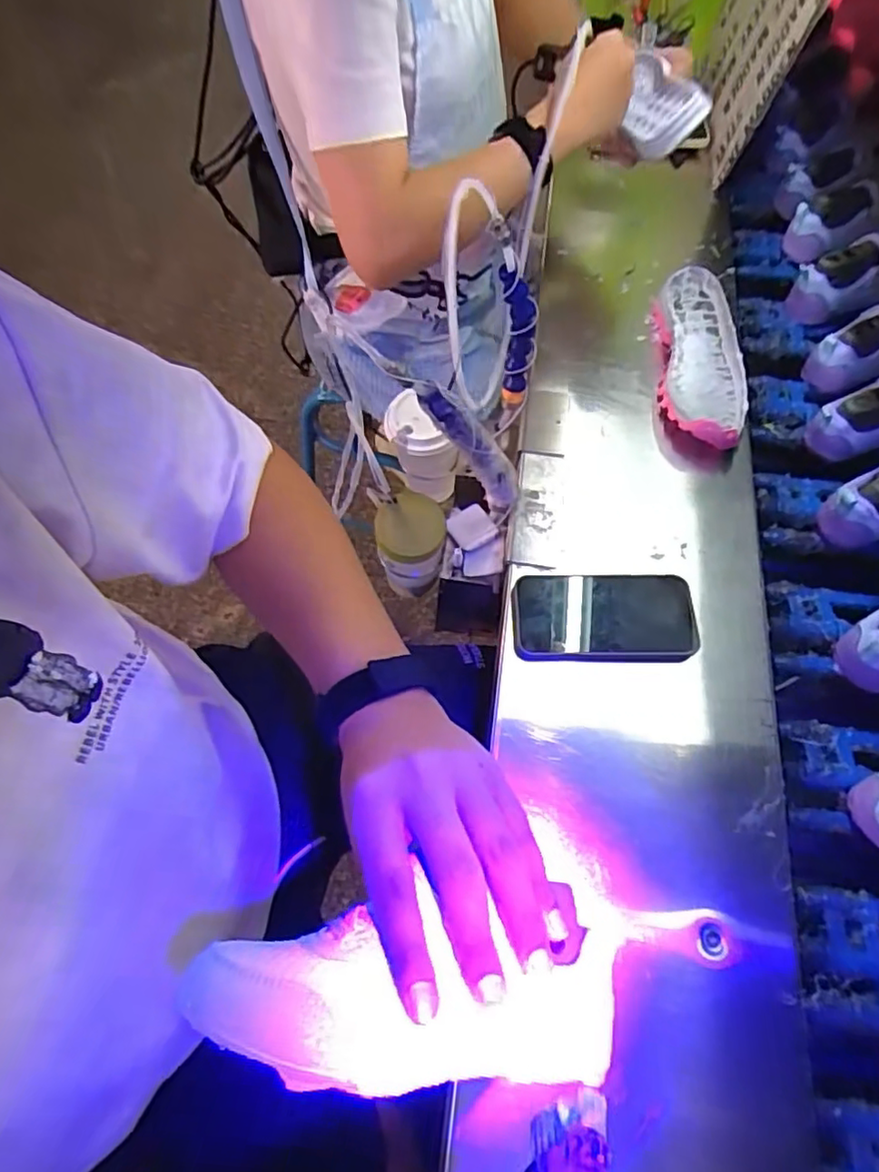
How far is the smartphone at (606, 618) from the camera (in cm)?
55.2
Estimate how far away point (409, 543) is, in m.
0.645
